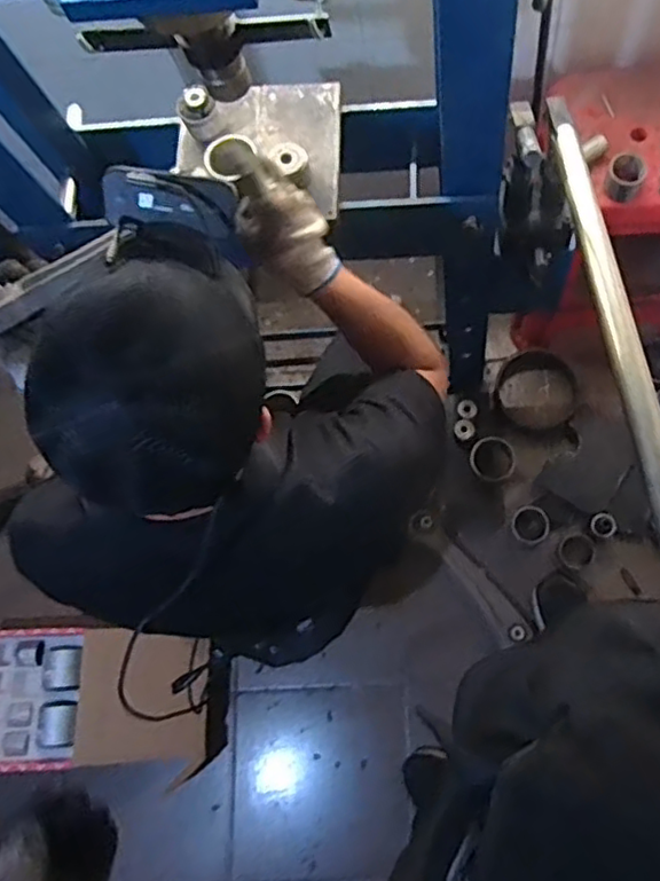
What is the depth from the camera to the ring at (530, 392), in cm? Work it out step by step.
Opposite edges: (492, 393), (578, 393)
Physical size across the line of sight ≈ 17.5 cm
Apparent size = 578 − 492 = 86 px
Focal length ≈ 710 px
Distance = focal length × physical size ÷ apparent size = 710 × 17.5 ÷ 86 = 144.5 cm
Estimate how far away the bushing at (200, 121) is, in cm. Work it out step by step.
Opposite edges: (185, 88), (215, 140)
Physical size across the line of sight ≈ 7.1 cm
Apparent size = √((215 − 185)² + (140 − 88)²) = 60 px
Distance = focal length × physical size ÷ apparent size = 710 × 7.1 ÷ 60 = 84.0 cm
